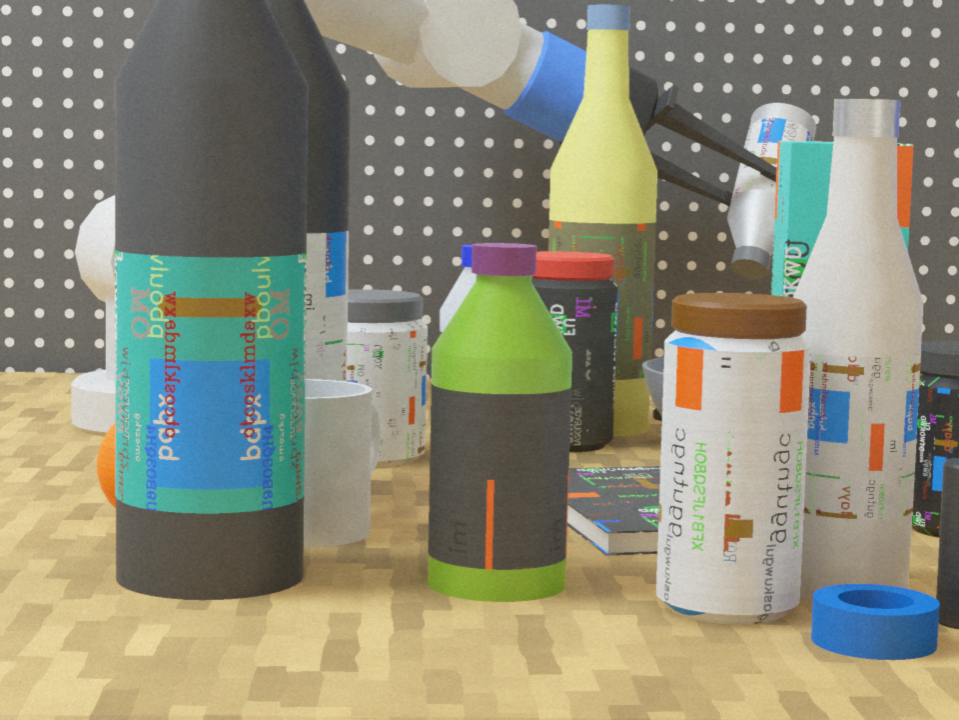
Could you estimate how far the spot at pixel (943, 54) is from the camera?

158 centimetres or so.

Is distance camera to the bottle near (611, 203) smaller than 220 centimetres?

yes

Checking: how far is the spot at pixel (699, 190) from the bottle near (611, 203)?

26 centimetres

